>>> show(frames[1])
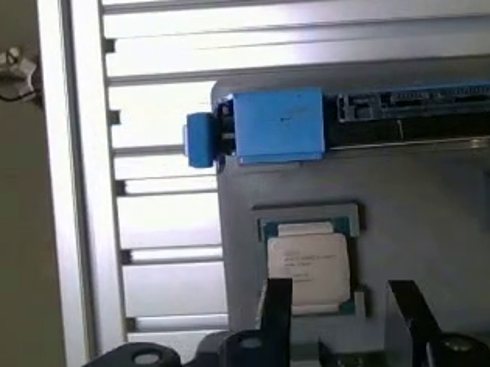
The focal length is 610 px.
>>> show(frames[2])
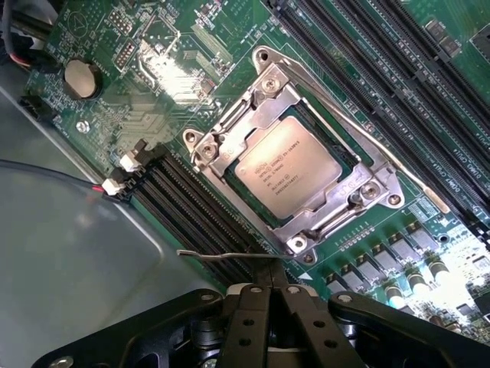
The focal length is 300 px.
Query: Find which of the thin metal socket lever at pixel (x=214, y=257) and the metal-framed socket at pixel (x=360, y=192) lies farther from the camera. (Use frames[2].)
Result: Probably the thin metal socket lever.
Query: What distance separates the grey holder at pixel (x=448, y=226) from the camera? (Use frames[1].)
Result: The camera is 321mm from the grey holder at pixel (x=448, y=226).
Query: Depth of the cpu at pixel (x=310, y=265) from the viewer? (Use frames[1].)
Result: Its depth is about 317mm.
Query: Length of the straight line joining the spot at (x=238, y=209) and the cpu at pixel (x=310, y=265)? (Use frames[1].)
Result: Roughly 48mm in a straight line.
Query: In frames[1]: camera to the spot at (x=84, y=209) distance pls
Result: 355mm.
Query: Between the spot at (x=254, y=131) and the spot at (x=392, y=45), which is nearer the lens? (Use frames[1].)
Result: The nearer one is the spot at (x=254, y=131).
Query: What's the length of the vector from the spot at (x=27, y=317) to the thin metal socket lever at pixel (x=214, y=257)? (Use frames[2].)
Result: Just about 96mm.
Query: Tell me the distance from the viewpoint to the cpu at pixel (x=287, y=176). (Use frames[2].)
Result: About 152mm from the camera.
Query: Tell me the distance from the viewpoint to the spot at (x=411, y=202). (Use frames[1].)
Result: 322mm from the camera.
